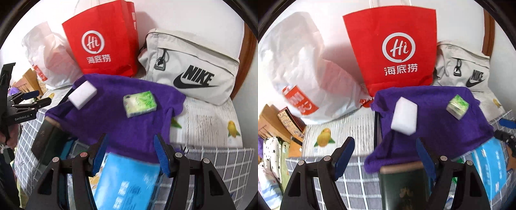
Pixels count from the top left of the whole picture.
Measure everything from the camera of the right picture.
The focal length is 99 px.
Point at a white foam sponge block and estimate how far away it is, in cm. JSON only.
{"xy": [404, 116], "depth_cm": 21.7}
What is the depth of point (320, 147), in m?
0.238
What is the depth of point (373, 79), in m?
0.279
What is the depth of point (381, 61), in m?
0.236
